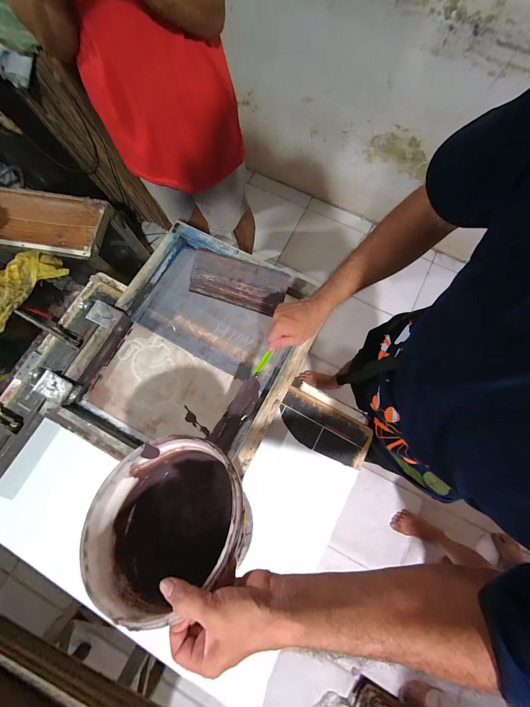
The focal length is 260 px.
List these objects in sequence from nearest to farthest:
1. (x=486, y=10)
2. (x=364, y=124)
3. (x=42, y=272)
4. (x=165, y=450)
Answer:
(x=165, y=450) < (x=42, y=272) < (x=486, y=10) < (x=364, y=124)

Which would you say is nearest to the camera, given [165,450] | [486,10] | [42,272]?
[165,450]

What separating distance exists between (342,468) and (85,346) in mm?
665

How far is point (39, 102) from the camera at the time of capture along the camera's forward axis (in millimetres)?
1008

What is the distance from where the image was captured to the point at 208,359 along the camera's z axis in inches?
25.11

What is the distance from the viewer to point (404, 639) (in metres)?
0.24

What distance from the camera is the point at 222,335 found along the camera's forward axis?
65.3 cm

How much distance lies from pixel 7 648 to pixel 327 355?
1440 millimetres

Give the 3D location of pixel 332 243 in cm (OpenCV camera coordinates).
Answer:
(40.3, -65.6, 153.6)

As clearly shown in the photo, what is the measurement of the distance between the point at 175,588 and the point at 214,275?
58.7 centimetres

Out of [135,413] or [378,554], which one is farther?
[378,554]

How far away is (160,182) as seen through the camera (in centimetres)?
76.8

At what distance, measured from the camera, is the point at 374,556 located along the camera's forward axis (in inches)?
47.27

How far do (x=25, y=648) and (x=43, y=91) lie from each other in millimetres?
1756

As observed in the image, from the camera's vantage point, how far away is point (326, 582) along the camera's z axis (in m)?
0.28

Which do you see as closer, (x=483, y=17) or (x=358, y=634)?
(x=358, y=634)

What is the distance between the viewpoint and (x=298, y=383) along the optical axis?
2.056 feet

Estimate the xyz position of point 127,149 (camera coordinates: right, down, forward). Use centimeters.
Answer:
(-36.1, -53.5, 67.4)

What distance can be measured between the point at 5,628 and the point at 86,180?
1.80 metres

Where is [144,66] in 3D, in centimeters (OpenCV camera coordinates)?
(-25.7, -61.0, 54.8)

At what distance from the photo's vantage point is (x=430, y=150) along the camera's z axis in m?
1.08

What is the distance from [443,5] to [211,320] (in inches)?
45.11

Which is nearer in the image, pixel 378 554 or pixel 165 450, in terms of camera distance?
pixel 165 450
